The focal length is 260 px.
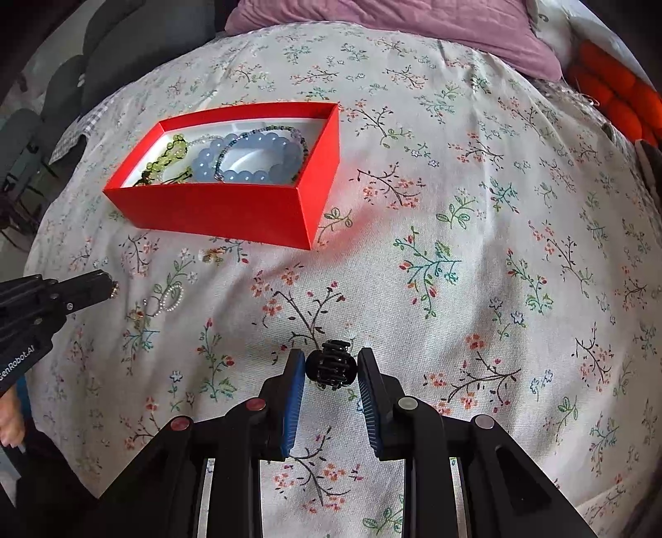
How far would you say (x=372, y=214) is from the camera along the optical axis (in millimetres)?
168

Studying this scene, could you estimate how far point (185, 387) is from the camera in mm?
137

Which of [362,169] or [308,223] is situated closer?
[308,223]

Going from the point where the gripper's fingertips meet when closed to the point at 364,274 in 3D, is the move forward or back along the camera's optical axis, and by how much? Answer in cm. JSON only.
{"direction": "forward", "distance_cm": 2.0}

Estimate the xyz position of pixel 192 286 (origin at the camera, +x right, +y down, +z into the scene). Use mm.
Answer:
(-98, -3, 160)

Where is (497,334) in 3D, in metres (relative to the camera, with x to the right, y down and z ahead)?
(0.101, 0.026, 0.131)

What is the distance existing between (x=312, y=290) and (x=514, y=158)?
0.772 feet

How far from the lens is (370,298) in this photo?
0.146 metres

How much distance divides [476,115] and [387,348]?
0.270 meters

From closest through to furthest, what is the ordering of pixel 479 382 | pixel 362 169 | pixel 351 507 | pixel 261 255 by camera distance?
pixel 351 507, pixel 479 382, pixel 261 255, pixel 362 169

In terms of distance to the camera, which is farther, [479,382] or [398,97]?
[398,97]

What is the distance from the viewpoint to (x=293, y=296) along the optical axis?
0.485 ft

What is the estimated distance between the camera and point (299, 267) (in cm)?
15.4

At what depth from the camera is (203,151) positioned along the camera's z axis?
151mm

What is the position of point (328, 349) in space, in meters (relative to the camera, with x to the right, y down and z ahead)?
(-0.002, 0.026, 0.114)

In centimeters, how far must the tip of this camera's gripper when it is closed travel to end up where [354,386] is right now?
1.8

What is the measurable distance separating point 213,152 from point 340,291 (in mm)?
134

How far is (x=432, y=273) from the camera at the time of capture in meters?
0.148

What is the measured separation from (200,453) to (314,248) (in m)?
0.133

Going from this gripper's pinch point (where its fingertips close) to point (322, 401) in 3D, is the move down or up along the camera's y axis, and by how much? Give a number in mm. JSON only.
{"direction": "down", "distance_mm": 22}

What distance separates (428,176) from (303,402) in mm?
183

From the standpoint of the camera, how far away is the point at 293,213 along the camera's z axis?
130 millimetres

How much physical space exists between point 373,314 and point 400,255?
41 millimetres

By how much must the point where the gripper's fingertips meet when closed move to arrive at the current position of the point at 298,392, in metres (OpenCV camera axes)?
(-0.015, 0.004, -0.033)

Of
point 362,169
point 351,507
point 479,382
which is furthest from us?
point 362,169

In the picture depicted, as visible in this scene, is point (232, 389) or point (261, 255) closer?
point (232, 389)

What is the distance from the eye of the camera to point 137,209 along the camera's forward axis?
0.498ft
